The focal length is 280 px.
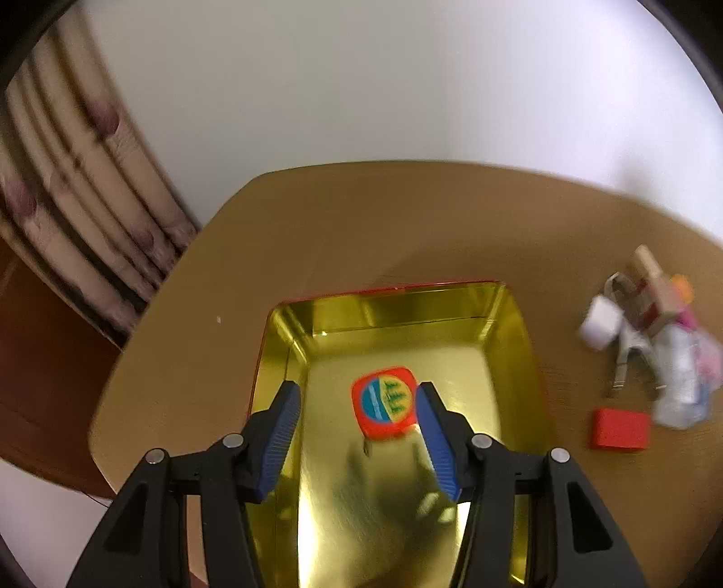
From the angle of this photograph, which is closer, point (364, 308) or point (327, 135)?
point (364, 308)

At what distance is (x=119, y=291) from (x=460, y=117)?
2.793 ft

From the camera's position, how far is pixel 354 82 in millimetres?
327

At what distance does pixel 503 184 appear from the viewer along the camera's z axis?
1.058 ft

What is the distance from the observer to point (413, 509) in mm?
147

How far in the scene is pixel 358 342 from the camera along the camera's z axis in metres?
0.228

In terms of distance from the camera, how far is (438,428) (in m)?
0.082

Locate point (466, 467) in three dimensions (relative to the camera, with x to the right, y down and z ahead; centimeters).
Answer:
(3.1, 4.4, 6.5)

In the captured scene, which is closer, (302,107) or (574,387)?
(574,387)

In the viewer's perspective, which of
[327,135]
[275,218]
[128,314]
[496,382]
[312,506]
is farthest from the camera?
[128,314]

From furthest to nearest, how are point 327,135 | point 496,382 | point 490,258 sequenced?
point 327,135
point 490,258
point 496,382

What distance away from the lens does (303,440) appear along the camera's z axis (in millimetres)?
190

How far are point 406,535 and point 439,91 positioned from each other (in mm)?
505

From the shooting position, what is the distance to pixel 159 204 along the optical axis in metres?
0.583

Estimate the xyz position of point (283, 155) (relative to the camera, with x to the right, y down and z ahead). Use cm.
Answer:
(-14.4, -30.5, 47.9)

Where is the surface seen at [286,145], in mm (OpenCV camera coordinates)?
(-135, -315, 458)

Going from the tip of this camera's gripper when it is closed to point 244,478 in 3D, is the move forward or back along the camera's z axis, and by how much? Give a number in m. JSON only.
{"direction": "back", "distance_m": 0.074}

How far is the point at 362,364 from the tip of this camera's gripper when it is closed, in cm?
8.7

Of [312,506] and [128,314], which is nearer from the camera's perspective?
[312,506]

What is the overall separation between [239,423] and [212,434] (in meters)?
0.031

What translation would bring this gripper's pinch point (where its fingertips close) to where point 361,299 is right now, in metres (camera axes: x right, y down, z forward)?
(0.004, -0.043, 0.075)

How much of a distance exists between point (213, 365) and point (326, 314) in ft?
0.435

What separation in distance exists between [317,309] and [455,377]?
0.116 meters

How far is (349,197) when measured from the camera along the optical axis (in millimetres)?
364

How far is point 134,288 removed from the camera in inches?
22.87

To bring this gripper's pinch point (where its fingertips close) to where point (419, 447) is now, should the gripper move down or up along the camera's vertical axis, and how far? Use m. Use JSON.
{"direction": "down", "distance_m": 0.060}

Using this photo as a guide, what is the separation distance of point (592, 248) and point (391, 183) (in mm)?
282
